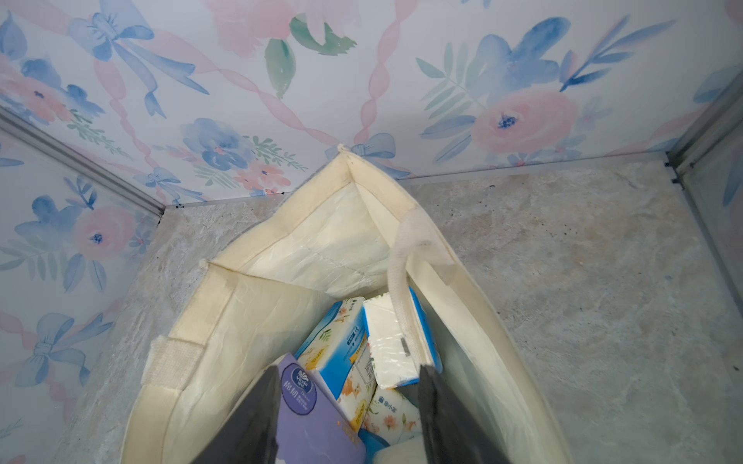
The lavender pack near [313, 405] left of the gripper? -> yep
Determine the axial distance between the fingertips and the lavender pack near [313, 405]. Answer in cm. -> Ignoring sideways offset, the lavender pack near [313, 405] is ahead of the fingertips along the gripper's pointing direction by 9.9 cm.
